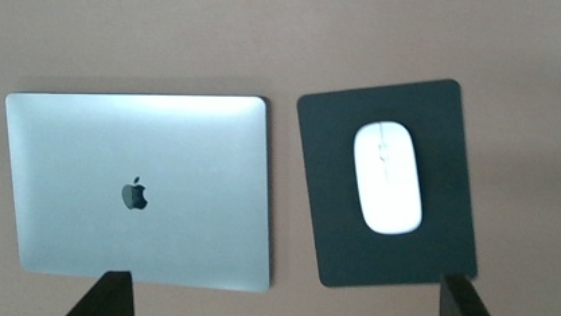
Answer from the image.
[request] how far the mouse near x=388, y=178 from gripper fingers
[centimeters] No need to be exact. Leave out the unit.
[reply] 35
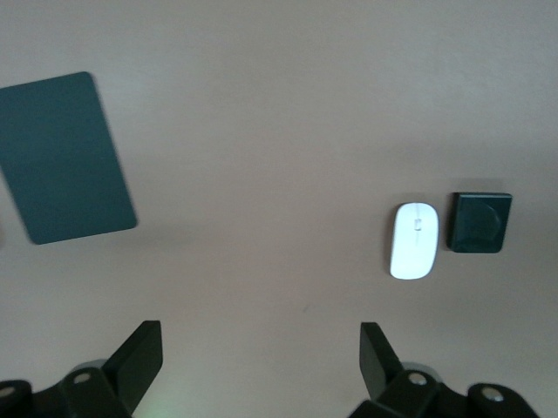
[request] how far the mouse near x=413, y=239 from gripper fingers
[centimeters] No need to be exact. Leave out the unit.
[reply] 34
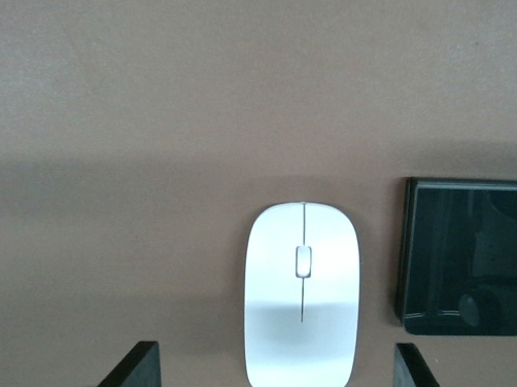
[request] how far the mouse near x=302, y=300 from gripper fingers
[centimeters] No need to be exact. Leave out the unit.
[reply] 4
